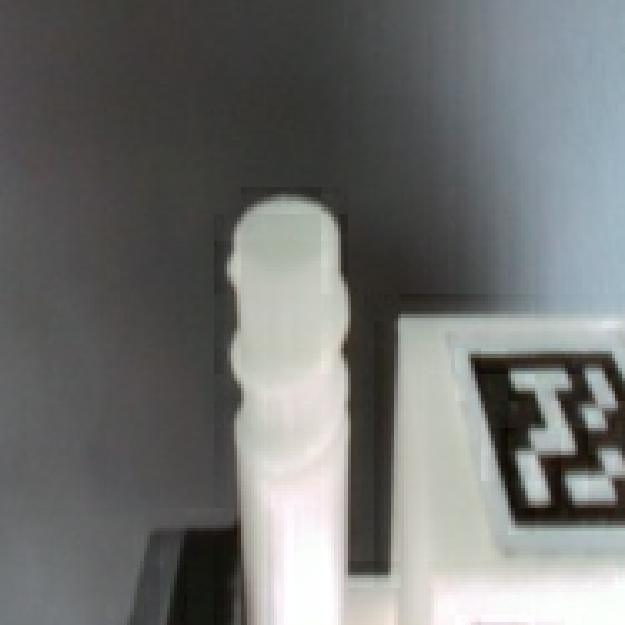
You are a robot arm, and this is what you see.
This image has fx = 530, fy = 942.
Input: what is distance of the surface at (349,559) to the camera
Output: Its depth is about 15.1cm.
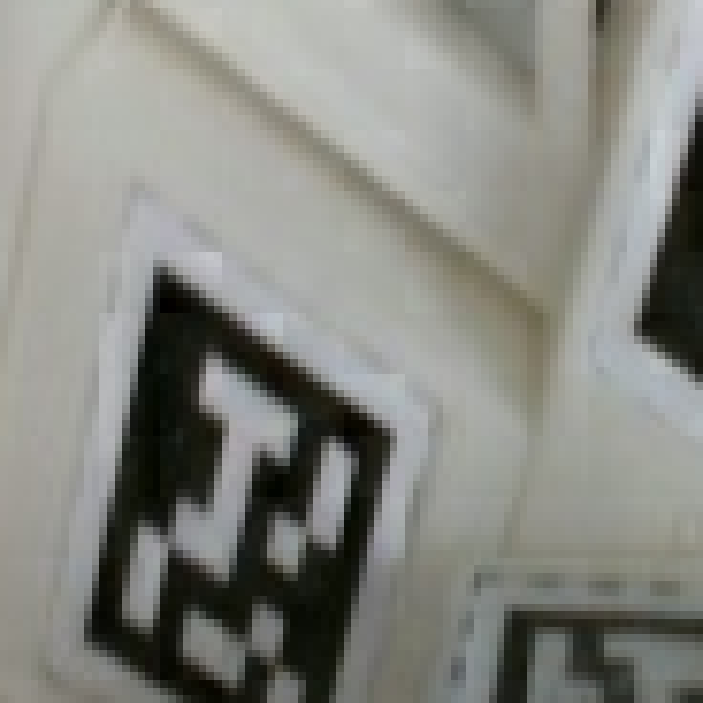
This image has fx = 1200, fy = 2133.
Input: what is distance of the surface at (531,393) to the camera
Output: Its depth is about 9.7cm.
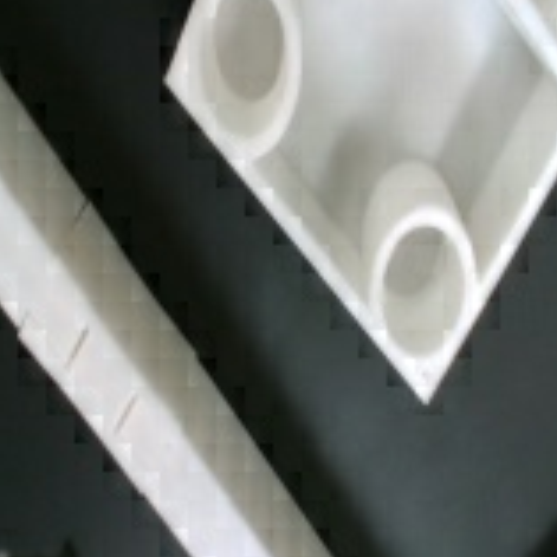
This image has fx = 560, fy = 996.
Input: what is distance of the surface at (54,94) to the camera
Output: Its depth is about 19.4cm.
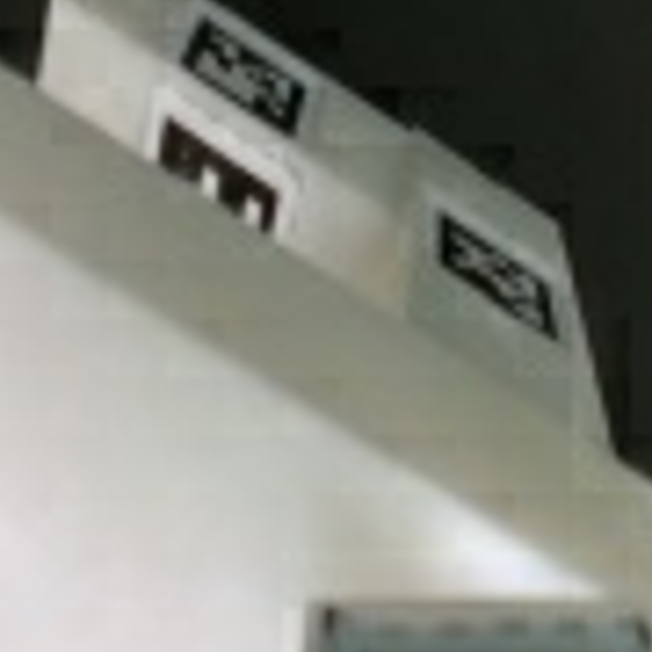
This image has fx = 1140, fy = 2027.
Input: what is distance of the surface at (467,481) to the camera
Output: Its depth is about 12.7cm.
